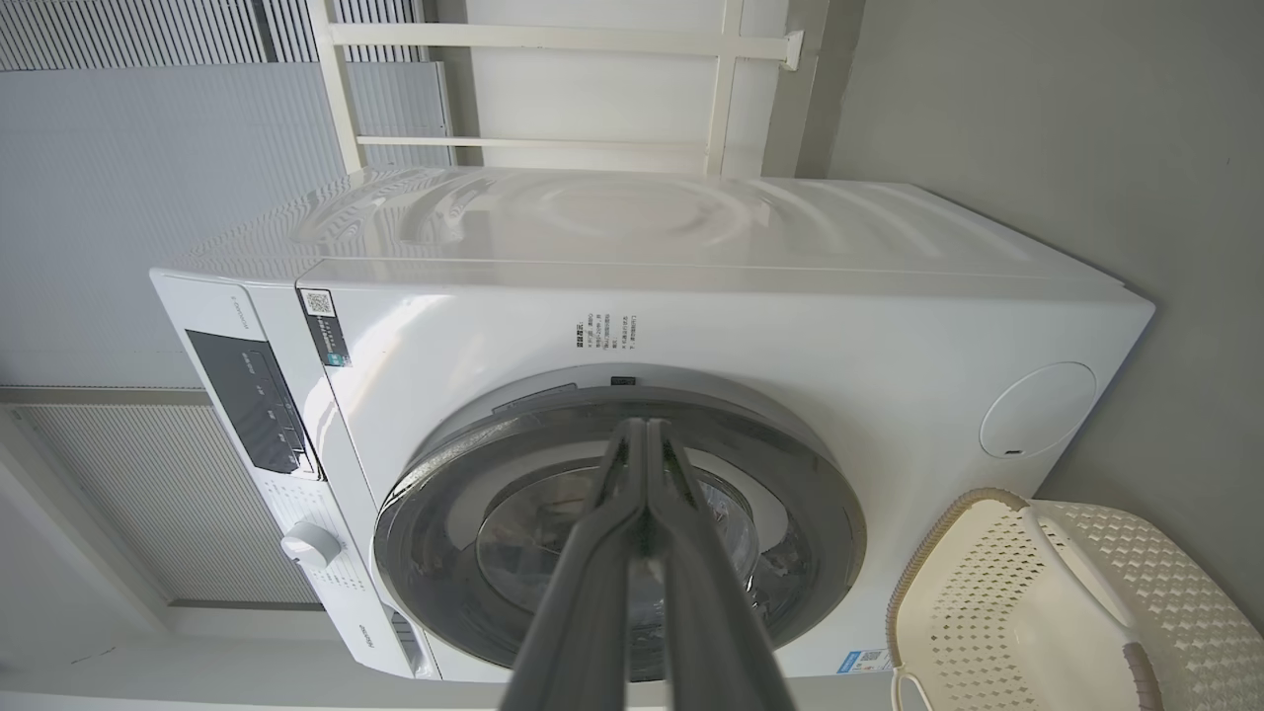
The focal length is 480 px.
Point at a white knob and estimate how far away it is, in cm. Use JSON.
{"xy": [309, 546], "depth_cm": 46.3}
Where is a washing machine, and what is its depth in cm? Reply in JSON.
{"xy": [445, 317], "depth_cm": 34.8}
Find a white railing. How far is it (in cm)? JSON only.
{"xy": [722, 45], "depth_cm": 90.0}
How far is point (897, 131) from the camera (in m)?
0.736
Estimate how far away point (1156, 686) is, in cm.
24.5
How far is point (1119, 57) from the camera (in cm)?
39.4
